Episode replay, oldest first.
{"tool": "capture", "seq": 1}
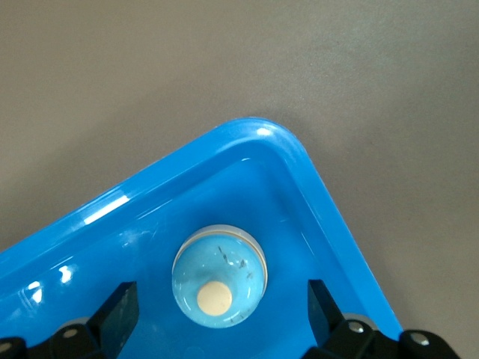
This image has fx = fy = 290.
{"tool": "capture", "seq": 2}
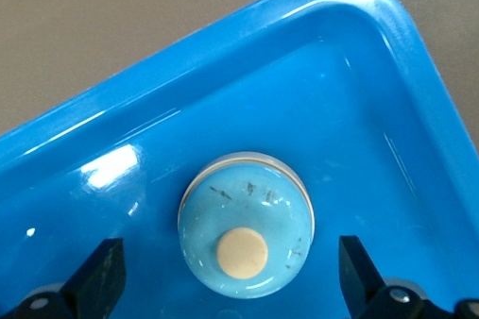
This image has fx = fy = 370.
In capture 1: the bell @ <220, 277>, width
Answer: 6.0 centimetres.
